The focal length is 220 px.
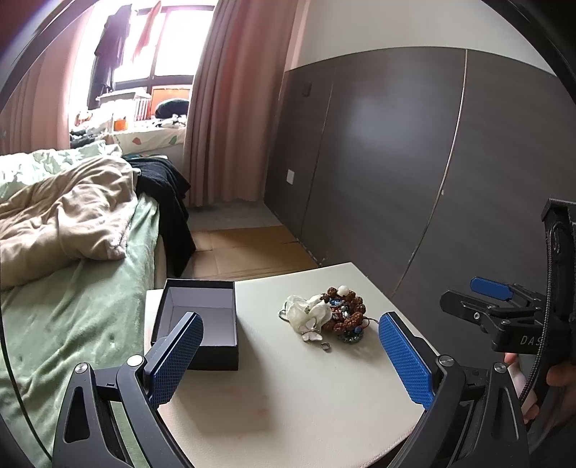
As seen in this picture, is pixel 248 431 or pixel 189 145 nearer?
pixel 248 431

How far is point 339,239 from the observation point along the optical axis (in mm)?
1090

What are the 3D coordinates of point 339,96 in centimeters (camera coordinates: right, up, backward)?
(25.6, 79.9, -92.7)

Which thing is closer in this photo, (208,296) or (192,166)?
(208,296)

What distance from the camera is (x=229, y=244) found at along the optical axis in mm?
1319

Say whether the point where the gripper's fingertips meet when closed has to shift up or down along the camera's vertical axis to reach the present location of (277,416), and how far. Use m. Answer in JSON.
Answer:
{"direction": "down", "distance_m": 0.162}

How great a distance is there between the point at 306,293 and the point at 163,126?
166.2cm

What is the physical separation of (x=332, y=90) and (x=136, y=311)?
4.153 ft

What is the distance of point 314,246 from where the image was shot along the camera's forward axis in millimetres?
1298

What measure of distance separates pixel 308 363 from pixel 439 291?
0.587 m

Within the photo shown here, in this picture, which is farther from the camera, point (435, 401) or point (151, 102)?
point (151, 102)

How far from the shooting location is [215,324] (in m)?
0.308

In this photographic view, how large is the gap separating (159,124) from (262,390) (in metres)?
1.841

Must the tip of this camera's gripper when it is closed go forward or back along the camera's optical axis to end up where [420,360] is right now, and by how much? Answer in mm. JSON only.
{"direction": "back", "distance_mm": 62}

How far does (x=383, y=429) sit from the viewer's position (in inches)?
7.74

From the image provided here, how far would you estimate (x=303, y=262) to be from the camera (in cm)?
127.5

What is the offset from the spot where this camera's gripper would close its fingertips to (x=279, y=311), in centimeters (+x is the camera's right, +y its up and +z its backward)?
(-1.7, -6.6, -22.8)

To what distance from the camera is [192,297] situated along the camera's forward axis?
0.314 meters

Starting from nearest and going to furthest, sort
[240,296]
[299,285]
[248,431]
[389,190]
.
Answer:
[248,431]
[240,296]
[299,285]
[389,190]

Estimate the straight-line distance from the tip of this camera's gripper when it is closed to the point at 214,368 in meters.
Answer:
0.186

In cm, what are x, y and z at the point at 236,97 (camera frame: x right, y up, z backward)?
(-38.0, 108.6, -127.2)

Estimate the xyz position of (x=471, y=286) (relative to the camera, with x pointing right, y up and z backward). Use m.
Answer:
(0.224, -0.044, -0.203)

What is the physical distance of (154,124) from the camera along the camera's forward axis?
1.329m

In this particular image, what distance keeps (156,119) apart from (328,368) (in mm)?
2055

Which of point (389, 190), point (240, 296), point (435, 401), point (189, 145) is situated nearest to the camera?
point (435, 401)

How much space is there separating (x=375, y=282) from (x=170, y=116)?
5.982 feet

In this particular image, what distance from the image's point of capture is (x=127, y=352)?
0.227 m
